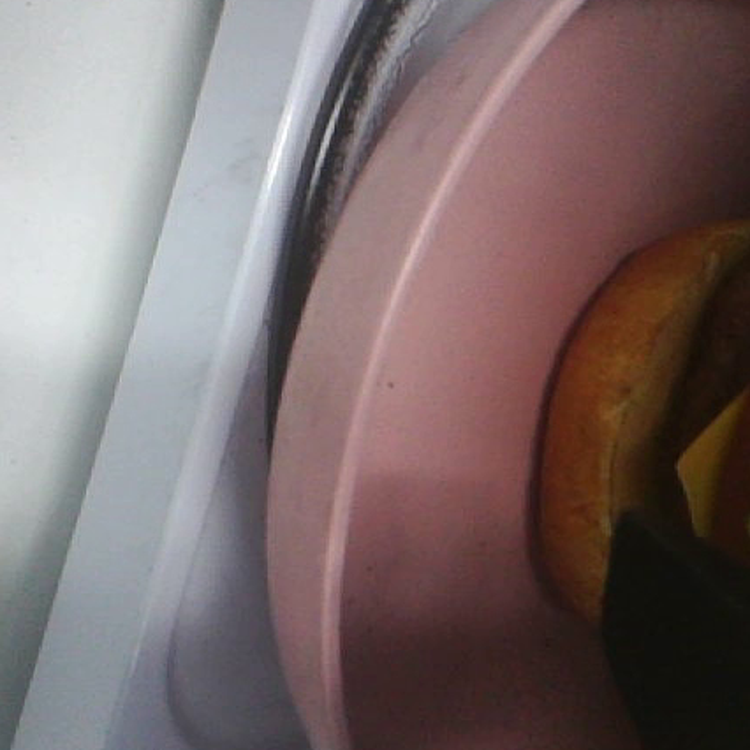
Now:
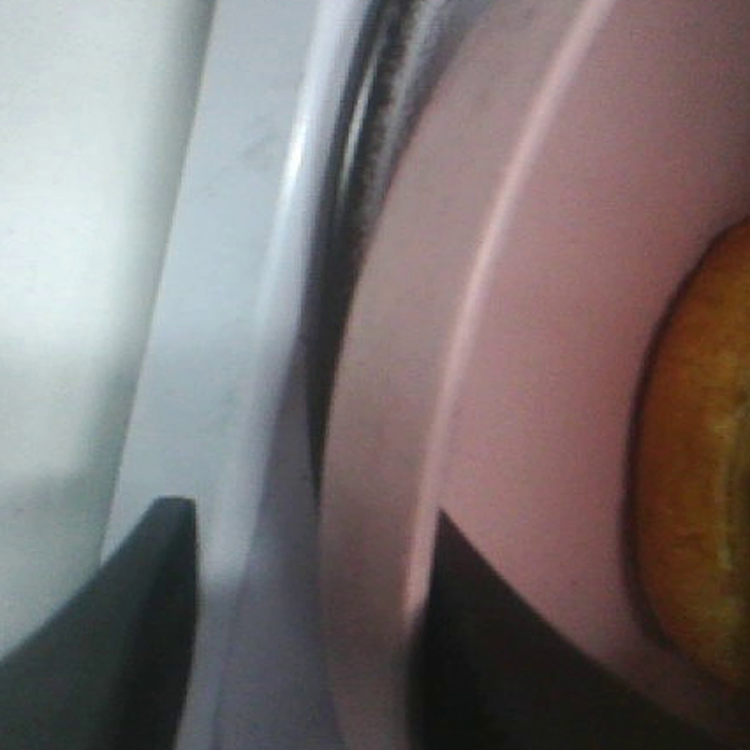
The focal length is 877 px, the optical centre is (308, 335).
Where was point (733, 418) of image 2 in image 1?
[619, 408]
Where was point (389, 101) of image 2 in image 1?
[352, 132]
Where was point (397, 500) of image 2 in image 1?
[336, 449]
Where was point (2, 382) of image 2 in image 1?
[9, 350]
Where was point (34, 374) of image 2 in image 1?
[36, 344]
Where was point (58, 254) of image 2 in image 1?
[62, 243]
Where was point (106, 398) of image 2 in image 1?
[95, 368]
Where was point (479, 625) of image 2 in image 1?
on the gripper
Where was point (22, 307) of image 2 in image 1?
[29, 286]
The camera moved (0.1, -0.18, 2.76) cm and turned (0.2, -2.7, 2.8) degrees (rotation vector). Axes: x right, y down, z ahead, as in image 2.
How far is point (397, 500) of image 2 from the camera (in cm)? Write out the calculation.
Same point in image 1: (336, 449)
Lens distortion: small
Corrected for the turn = (336, 449) rotated by (-0.2, 2.7, -2.8) degrees = (383, 450)
Parallax in y = 450 - 500 = -50 px
Pixels from centre = 450 - 335 = 115 px
Depth = (focal length * move down - pixels from centre * move ahead) / parallax = (877 * (-0.18) - 115 * 2.76) / (-50) = (-157.86 - 317.4) / (-50) = -475.26 / (-50) = 9.5 cm
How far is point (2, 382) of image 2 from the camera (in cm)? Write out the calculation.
Same point in image 1: (9, 350)
Lens distortion: small
Corrected for the turn = (9, 350) rotated by (-0.2, 2.7, -2.8) degrees = (56, 366)
Parallax in x = 56 - 2 = 54 px
Pixels from centre = 56 - 308 = -252 px
Depth = (focal length * move right - pixels from centre * move ahead) / parallax = (877 * 0.1 - (-252) * 2.76) / 54 = (87.7 - (-695.52)) / 54 = 783.22 / 54 = 14.5 cm
